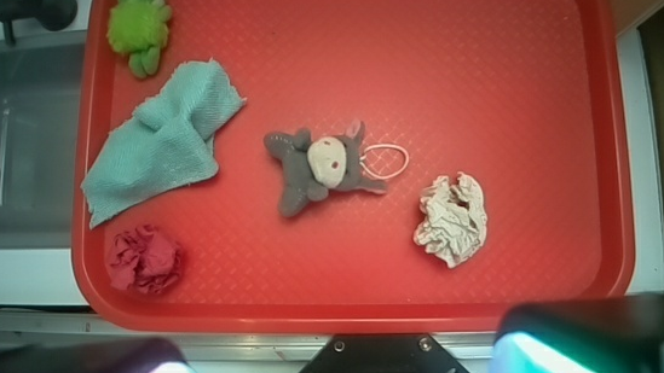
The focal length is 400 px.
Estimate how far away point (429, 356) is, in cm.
27.1
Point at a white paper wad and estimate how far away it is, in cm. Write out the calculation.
Position in the image: (454, 220)
Endpoints: (445, 262), (460, 173)
Size in the image = sqrt((460 - 445)^2 + (262 - 173)^2) = 90 px
Actual size: about 6.4 cm
Depth = focal length * actual size / size in the image = 400 * 6.4 / 90 = 28.4 cm
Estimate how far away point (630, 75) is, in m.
0.307
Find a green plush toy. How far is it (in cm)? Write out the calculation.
Position in the image: (138, 24)
Endpoints: (107, 23), (170, 29)
Size in the image = sqrt((170 - 107)^2 + (29 - 23)^2) = 63 px
Actual size: about 4.6 cm
Depth = focal length * actual size / size in the image = 400 * 4.6 / 63 = 29.2 cm
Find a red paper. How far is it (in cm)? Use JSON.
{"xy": [144, 261], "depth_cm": 25.8}
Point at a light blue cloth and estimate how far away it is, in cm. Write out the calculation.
Position in the image: (159, 144)
Endpoints: (90, 224), (232, 86)
Size in the image = sqrt((232 - 90)^2 + (224 - 86)^2) = 198 px
Actual size: about 14.4 cm
Depth = focal length * actual size / size in the image = 400 * 14.4 / 198 = 29.1 cm
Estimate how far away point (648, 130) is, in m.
0.303
